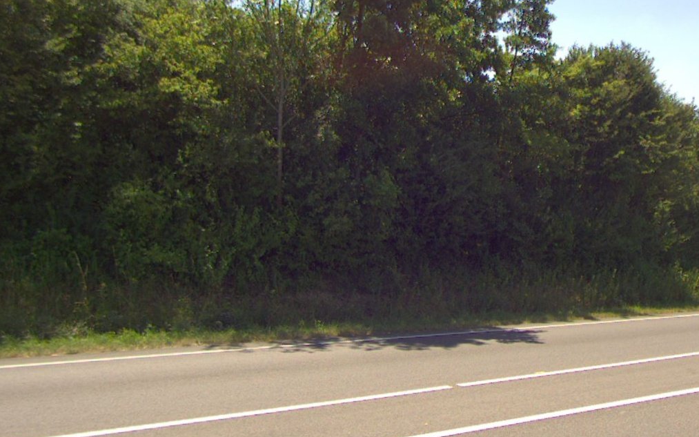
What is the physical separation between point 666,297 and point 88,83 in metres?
17.1

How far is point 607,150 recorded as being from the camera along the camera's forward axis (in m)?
19.7

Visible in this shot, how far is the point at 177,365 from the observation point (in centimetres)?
807

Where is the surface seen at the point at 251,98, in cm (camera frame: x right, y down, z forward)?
(-209, -250, 1518)

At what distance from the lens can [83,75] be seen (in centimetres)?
1391

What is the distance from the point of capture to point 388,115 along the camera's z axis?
50.2 ft

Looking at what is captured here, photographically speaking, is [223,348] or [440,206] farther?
[440,206]

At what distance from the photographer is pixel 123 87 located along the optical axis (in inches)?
544

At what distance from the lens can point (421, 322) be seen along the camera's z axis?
12476mm

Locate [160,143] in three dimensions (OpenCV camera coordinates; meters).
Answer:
(-3.98, -1.51, 14.98)

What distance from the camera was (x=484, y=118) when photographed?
19.6 meters

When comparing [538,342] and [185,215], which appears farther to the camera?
[185,215]

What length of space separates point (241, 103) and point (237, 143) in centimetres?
139

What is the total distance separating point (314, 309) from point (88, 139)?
18.4ft

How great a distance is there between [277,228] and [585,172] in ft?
38.5

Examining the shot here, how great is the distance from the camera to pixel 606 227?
68.7 ft

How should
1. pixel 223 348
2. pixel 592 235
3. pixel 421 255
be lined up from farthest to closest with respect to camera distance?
1. pixel 592 235
2. pixel 421 255
3. pixel 223 348

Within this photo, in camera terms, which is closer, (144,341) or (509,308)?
(144,341)

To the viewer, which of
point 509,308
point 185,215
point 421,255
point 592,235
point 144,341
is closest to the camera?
point 144,341

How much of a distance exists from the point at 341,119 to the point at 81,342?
7.99m

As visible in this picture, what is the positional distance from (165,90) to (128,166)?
173 cm

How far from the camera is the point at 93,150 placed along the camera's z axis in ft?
46.7

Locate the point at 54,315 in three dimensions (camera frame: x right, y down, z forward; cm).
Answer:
(-488, 156, 1176)
